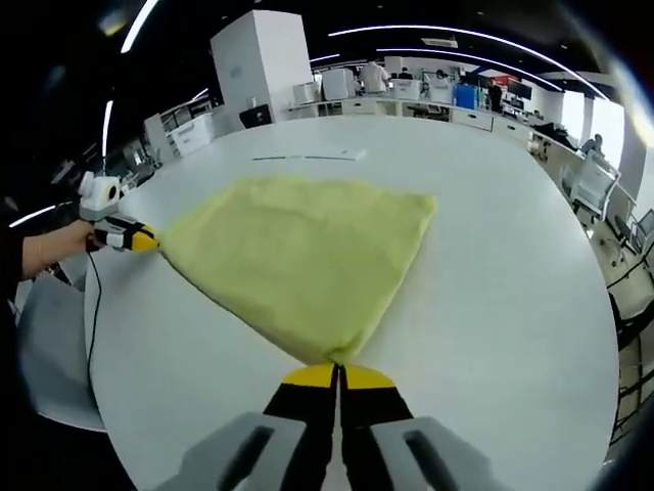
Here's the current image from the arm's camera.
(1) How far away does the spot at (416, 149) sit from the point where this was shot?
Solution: 390 mm
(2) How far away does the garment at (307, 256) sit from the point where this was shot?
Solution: 199 mm
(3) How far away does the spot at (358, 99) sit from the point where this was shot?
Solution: 1739 mm
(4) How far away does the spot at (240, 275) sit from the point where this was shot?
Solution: 193 mm
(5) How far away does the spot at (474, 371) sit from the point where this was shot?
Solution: 105 mm
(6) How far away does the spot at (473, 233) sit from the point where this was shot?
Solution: 193 mm
